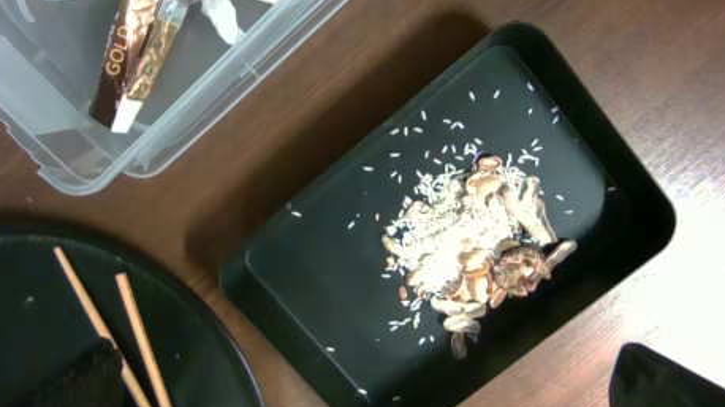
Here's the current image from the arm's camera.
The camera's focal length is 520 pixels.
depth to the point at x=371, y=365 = 40.4 cm
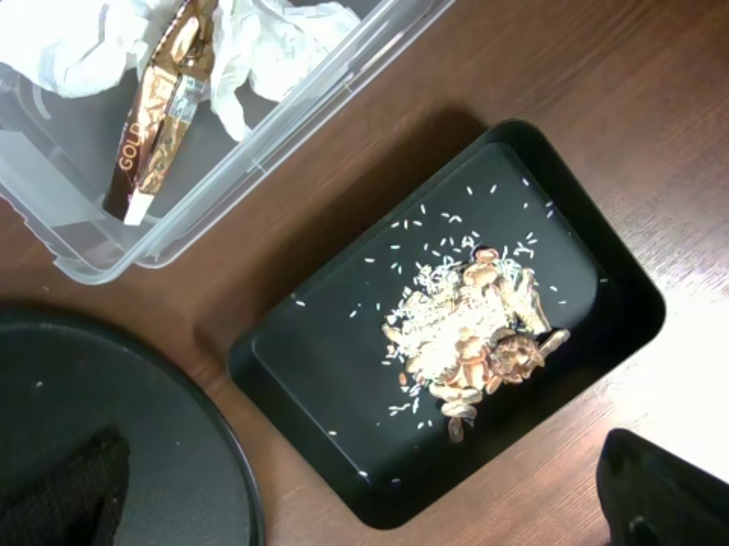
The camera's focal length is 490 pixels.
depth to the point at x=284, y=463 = 40.2 cm
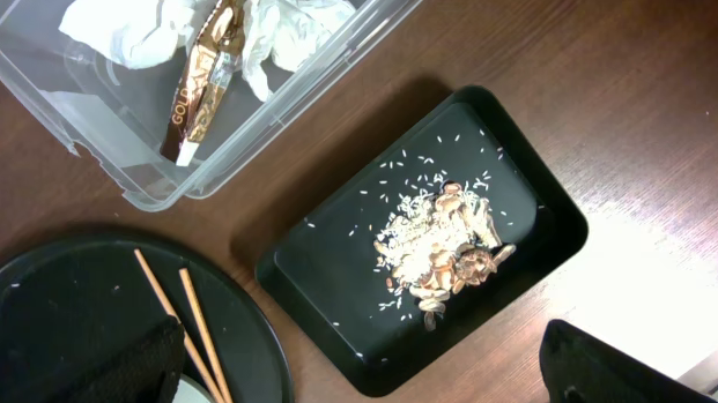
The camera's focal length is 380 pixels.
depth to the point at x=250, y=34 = 31.1 cm
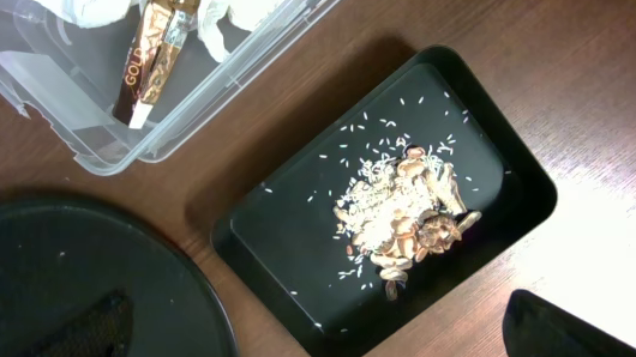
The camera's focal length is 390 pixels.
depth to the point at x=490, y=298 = 40.2 cm
